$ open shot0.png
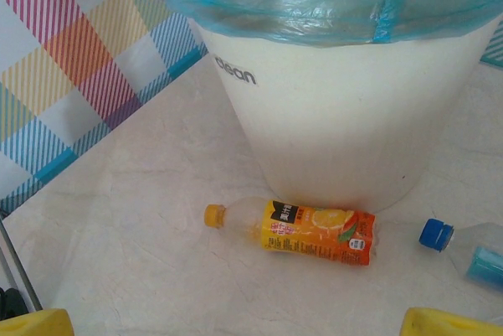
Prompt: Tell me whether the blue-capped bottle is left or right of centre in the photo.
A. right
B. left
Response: A.

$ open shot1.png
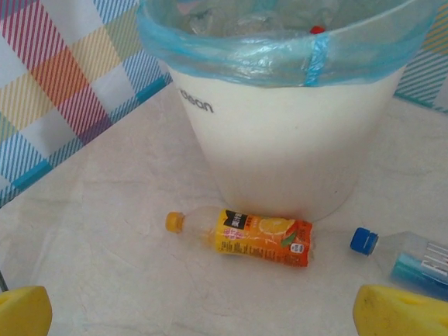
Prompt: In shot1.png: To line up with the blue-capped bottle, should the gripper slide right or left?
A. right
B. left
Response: A.

